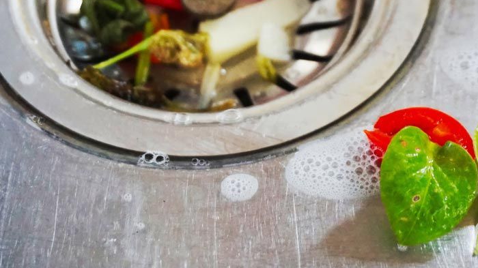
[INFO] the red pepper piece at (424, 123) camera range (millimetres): 227
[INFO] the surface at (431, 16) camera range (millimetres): 248
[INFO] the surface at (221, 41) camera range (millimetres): 260
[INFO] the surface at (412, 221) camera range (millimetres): 209
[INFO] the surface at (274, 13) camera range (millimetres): 265
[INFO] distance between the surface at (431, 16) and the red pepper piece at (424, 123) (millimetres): 33
